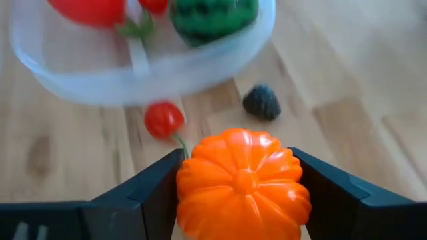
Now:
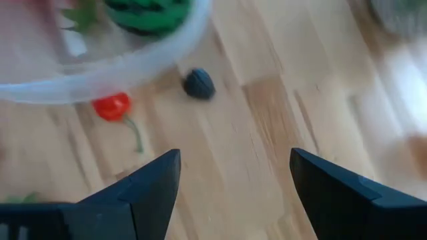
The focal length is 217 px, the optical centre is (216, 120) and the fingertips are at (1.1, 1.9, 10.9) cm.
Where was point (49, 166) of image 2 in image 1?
[87, 187]
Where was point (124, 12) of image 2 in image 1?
[189, 15]
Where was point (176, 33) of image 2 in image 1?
[239, 35]
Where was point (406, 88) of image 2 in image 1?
out of view
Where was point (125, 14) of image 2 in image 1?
[190, 16]
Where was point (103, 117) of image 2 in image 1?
[152, 132]
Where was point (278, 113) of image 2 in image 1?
[362, 140]
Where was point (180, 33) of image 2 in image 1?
[244, 35]
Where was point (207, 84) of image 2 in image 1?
[272, 102]
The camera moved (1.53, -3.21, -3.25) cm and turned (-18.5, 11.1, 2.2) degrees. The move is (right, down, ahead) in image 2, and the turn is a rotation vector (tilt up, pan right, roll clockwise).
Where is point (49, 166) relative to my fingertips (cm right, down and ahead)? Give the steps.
In image 1: (87, 187)
Lens distortion: small
Corrected for the turn = (87, 187) rotated by (18.5, -11.1, -2.2) degrees = (33, 125)
Parallax in y = 125 - 166 = -41 px
Pixels from centre = 125 - 120 = 5 px
Depth = (focal length * move down - pixels from centre * move ahead) / parallax = (217 * (-3.21) - 5 * (-3.25)) / (-41) = (-696.57 - (-16.25)) / (-41) = -680.32 / (-41) = 16.6 cm
Right of the camera: about -13.0 cm
Down from the camera: about 3.5 cm
Offset = (right, down, depth) - fingertips = (-13.0, 3.5, 16.6) - (1.1, 1.9, 10.9) = (-14.1, 1.6, 5.7) cm
Between the fingers? no
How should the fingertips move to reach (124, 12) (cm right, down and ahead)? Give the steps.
In image 1: (189, 15)
Lens distortion: small
Corrected for the turn = (189, 15) rotated by (18.5, -11.1, -2.2) degrees = (124, -100)
Parallax in y = -100 - 12 = -112 px
Pixels from centre = -100 - 120 = -220 px
Depth = (focal length * move down - pixels from centre * move ahead) / parallax = (217 * (-3.21) - (-220) * (-3.25)) / (-112) = (-696.57 - 715) / (-112) = -1411.57 / (-112) = 12.6 cm
Right of the camera = (x - centre x) * depth / focal length = (124 - 216) * 12.6 / 217 = -5.3 cm
Down from the camera = (y - centre y) * depth / focal length = (12 - 120) * 12.6 / 217 = -6.3 cm
Offset = (right, down, depth) - fingertips = (-5.3, -6.3, 12.6) - (1.1, 1.9, 10.9) = (-6.4, -8.2, 1.7) cm
Between the fingers? no
